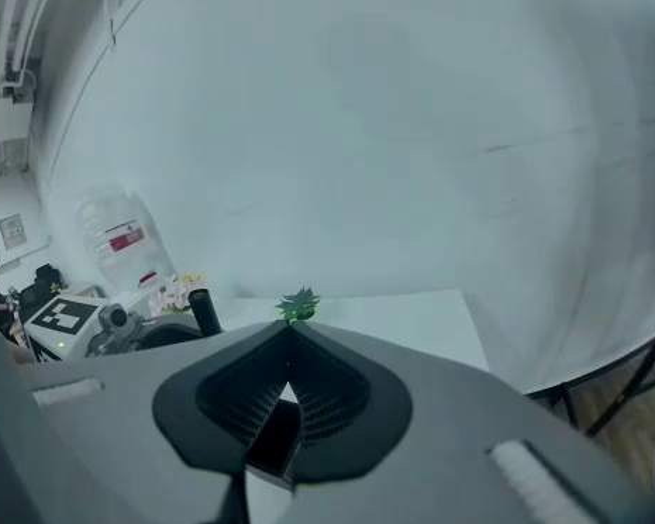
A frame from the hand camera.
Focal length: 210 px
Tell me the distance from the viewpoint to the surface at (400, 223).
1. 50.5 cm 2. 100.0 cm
1
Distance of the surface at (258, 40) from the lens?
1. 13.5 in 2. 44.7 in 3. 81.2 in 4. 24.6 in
1
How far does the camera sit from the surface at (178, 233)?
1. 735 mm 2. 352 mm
1
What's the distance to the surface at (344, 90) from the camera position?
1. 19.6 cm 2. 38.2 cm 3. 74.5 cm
2
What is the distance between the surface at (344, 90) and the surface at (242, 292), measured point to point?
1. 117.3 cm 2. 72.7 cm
2
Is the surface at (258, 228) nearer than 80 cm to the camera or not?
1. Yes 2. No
1
